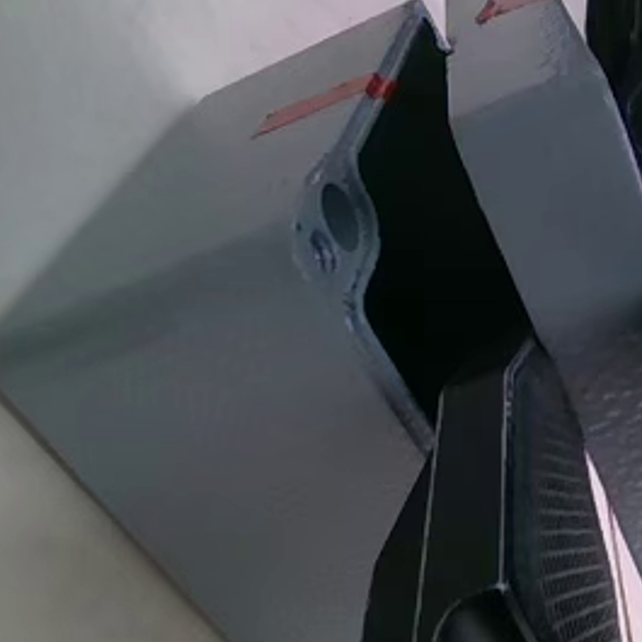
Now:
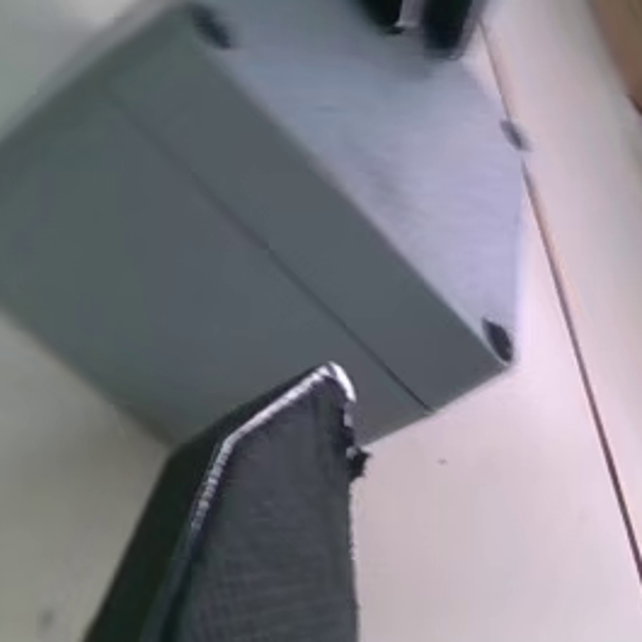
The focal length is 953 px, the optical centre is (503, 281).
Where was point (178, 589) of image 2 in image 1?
on the gripper
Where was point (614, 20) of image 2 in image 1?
out of view
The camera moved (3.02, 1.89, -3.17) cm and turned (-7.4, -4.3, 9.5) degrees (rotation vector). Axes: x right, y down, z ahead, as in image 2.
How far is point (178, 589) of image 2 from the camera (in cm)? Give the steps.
Match in image 1: it moves with the camera, so can't triangulate
Depth ~ 6.8 cm
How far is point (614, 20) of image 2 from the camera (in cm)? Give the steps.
Match in image 1: out of view, so can't triangulate
Depth ~ 56.1 cm
